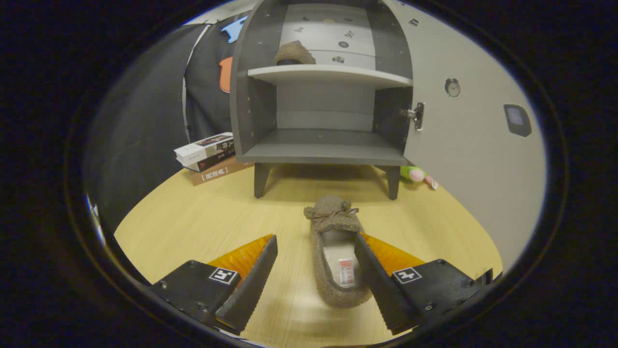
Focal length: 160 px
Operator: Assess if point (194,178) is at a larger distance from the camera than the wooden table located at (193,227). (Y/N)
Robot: Y.
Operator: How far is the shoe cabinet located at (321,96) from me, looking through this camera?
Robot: Approximately 48.1 cm.
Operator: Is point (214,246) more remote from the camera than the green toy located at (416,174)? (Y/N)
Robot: N.
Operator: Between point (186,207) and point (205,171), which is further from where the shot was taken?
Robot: It would be point (205,171).
